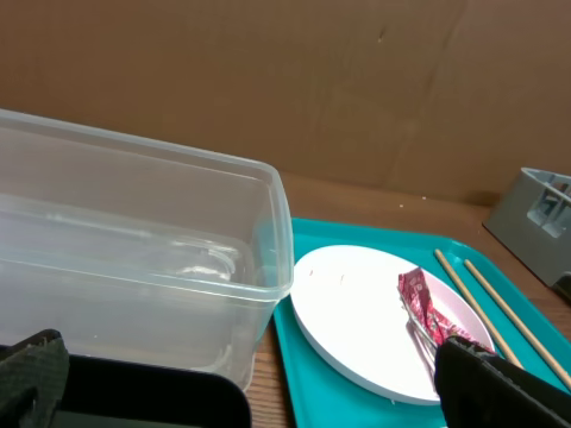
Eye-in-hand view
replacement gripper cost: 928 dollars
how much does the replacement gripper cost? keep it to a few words 928 dollars
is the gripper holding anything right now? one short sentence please it doesn't look like it's holding anything.
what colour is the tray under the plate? the tray is teal.
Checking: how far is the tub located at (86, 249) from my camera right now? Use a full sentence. The tub located at (86, 249) has a depth from the camera of 34.4cm.
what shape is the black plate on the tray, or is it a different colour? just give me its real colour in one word white
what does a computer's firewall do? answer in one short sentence it filters network traffic to block unwanted connections.
